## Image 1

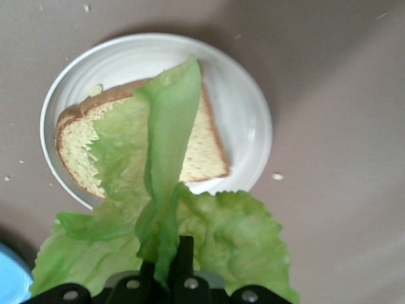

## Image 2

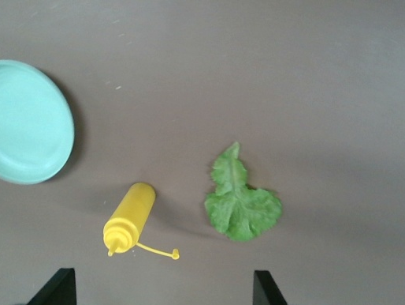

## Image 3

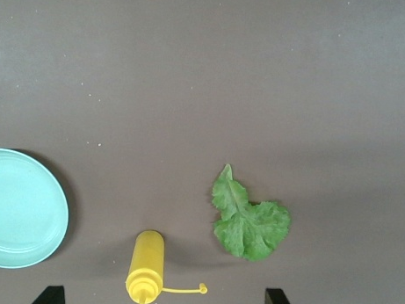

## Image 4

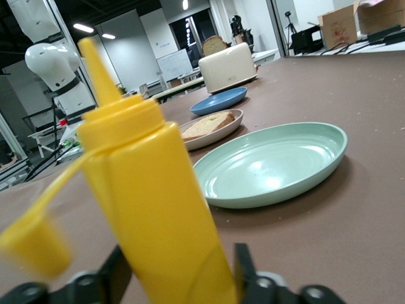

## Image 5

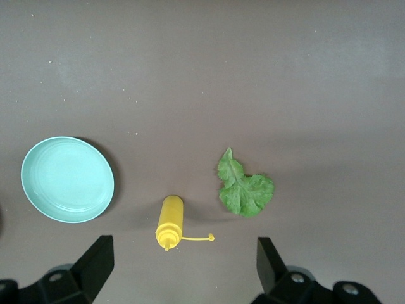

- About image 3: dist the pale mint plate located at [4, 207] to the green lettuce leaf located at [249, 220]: 39.9 cm
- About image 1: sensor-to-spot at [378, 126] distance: 34.5 cm
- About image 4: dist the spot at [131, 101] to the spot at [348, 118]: 41.3 cm
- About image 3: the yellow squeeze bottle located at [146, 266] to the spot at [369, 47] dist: 45.7 cm
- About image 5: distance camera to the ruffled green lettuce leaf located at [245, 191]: 55.6 cm
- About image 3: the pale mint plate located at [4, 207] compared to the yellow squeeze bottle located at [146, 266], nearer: the yellow squeeze bottle
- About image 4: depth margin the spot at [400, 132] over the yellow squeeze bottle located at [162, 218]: 21.8 cm
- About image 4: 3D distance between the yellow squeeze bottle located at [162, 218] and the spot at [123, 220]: 1.6 cm
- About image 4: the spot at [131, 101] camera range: 10.4 cm
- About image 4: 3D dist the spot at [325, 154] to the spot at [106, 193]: 28.9 cm
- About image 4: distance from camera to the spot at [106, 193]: 10.5 cm
